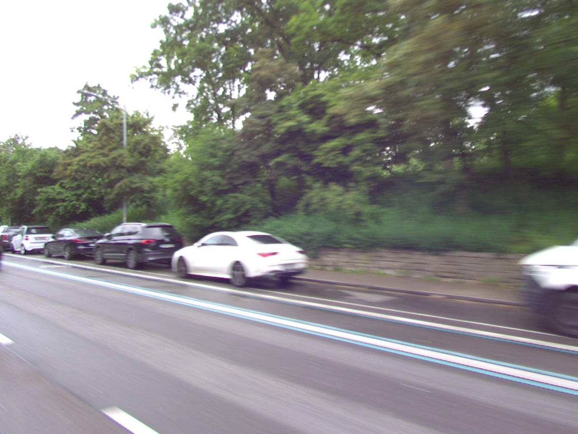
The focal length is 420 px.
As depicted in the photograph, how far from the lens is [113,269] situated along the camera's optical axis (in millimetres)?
16338

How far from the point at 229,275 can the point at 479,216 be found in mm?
7198

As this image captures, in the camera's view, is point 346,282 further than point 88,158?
No

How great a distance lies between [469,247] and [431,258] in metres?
1.15

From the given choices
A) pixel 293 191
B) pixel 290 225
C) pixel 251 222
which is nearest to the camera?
pixel 290 225

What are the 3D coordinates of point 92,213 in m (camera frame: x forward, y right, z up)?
(31.46, -14.00, 0.25)

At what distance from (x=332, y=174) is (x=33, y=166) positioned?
25.1 meters

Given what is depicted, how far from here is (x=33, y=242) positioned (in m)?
24.1

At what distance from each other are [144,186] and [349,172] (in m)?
12.3

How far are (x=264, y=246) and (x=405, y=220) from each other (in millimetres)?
5037

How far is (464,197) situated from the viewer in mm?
12302

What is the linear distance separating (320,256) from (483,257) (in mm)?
5495

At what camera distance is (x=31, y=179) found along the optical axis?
32.9 meters

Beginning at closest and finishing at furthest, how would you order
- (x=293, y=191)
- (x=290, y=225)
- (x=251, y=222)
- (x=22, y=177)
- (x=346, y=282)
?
(x=346, y=282)
(x=290, y=225)
(x=251, y=222)
(x=293, y=191)
(x=22, y=177)

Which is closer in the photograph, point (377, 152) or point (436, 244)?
point (436, 244)

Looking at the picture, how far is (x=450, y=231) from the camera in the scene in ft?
37.5

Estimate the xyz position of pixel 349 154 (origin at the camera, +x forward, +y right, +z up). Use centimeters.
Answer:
(1606, 233, 232)

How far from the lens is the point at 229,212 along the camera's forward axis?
17412 mm

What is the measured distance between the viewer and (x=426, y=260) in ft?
38.9

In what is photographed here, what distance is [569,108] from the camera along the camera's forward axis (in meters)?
13.9

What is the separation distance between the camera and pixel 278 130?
16930 millimetres

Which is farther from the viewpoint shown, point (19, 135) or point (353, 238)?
point (19, 135)

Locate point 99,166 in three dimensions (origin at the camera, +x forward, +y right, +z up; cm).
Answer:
(2315, -995, 263)
